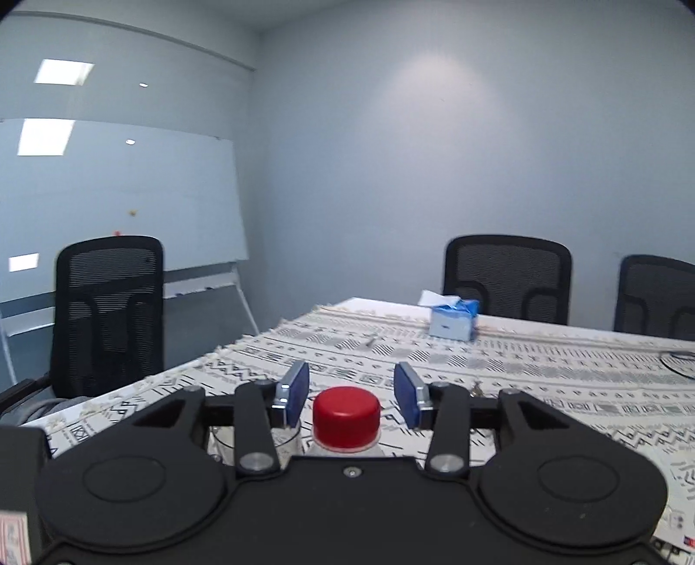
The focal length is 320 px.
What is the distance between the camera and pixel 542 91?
1.307 meters

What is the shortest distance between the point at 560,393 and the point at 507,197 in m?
1.355

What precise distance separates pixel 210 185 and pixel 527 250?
1.877 m

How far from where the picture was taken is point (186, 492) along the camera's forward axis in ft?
0.141

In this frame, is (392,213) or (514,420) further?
(392,213)

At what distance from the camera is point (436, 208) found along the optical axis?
171.9cm

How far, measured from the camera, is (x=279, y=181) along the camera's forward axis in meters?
2.174

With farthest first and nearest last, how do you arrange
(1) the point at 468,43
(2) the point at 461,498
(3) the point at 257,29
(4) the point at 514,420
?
(3) the point at 257,29 → (1) the point at 468,43 → (4) the point at 514,420 → (2) the point at 461,498

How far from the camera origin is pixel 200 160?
72.21 inches

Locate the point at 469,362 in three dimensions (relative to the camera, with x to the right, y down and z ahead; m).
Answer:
(0.248, 0.144, 0.613)

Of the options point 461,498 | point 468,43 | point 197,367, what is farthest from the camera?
point 468,43

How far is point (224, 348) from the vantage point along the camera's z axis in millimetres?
663

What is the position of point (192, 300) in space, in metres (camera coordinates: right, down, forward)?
(-1.009, 0.054, 1.925)

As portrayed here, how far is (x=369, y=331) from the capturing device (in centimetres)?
80.5

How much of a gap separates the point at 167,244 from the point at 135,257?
980 mm

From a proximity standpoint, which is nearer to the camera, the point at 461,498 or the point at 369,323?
the point at 461,498

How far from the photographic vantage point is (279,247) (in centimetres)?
222.3

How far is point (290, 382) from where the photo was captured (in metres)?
0.103

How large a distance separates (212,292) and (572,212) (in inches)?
88.89

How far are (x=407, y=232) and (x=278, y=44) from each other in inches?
78.52

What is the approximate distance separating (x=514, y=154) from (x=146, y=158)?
207.2cm

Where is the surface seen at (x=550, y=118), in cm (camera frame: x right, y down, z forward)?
(111.0, -95.0, 132.2)
